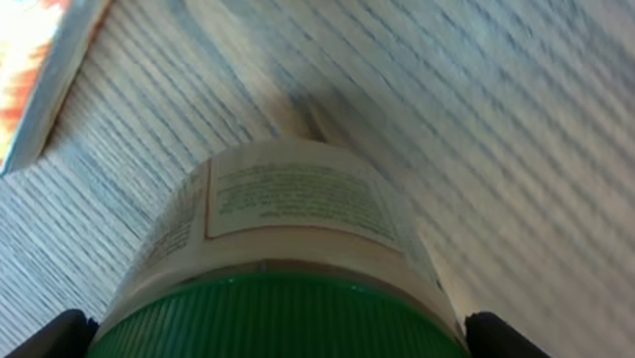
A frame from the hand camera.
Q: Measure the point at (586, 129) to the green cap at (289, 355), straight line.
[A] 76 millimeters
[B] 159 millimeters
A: [B] 159 millimeters
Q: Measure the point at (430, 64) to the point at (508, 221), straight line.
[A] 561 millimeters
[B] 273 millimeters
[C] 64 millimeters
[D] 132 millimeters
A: [C] 64 millimeters
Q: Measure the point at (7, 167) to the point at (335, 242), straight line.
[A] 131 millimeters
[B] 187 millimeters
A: [A] 131 millimeters
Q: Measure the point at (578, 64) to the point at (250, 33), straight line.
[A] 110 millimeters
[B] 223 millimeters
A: [A] 110 millimeters
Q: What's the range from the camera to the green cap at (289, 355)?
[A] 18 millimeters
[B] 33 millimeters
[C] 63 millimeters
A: [C] 63 millimeters
